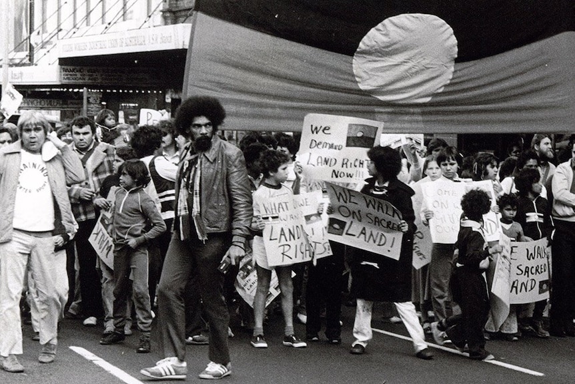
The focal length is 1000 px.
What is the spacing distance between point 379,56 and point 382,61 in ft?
0.14

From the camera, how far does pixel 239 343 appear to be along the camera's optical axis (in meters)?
9.38

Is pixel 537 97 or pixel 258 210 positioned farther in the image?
pixel 258 210

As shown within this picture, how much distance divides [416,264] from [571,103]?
3860mm

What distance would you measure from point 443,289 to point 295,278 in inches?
73.5

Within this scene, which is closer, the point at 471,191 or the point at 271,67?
the point at 271,67

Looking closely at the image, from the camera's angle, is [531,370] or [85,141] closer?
[531,370]

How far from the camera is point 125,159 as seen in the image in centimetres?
982

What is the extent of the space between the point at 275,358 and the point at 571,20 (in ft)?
12.5

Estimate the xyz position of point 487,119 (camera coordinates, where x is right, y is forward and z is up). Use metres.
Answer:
(1.43, 7.09, 0.52)

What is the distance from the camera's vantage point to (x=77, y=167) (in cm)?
841

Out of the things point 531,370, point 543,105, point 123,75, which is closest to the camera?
point 543,105

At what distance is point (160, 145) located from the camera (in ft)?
32.4

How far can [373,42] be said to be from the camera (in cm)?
708

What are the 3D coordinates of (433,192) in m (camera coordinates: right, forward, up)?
(1.47, 9.98, 0.00)

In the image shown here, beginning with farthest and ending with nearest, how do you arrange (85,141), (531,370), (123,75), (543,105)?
(123,75) > (85,141) > (531,370) > (543,105)

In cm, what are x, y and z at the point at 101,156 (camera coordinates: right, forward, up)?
(-192, 1028, 37)

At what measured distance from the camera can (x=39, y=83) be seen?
88.5ft

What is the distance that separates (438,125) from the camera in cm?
716

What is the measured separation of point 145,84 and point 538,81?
1945 centimetres

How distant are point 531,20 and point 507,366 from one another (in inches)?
125

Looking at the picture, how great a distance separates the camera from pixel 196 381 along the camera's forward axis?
295 inches

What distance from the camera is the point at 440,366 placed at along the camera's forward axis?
8.38 metres
